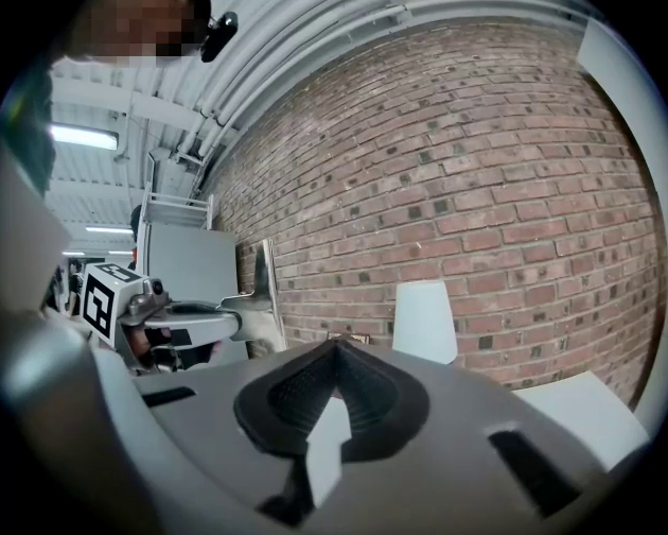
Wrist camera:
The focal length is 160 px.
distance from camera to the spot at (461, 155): 34.4 centimetres
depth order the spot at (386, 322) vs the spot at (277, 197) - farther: the spot at (277, 197)
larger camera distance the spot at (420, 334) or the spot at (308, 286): the spot at (308, 286)
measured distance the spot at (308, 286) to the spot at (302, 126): 84.2 centimetres
